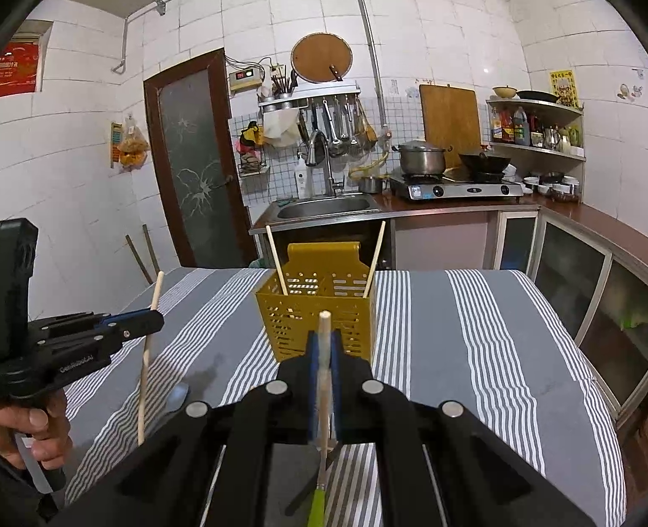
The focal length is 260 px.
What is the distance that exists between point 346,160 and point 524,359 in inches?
56.16

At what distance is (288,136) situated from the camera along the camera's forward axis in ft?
4.35

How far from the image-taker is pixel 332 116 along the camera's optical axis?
1.32 metres

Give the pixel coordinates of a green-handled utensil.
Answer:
(315,513)

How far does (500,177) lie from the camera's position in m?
1.16

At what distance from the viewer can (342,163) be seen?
1487 millimetres

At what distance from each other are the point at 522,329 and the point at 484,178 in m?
1.14

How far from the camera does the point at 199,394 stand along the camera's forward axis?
12.89 inches

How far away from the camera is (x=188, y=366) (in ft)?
1.26

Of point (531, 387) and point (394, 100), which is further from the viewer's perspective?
point (394, 100)

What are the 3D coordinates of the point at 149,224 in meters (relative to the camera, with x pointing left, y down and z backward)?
(1.339, -0.312, -1.658)

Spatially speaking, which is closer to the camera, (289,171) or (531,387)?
(531,387)

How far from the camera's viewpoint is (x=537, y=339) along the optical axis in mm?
311

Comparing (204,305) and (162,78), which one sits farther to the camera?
(162,78)

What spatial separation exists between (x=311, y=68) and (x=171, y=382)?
1654mm

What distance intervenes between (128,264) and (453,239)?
2046 millimetres

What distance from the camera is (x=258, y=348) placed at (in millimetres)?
418

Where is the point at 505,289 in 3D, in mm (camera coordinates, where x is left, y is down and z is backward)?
(-389, 53, -456)
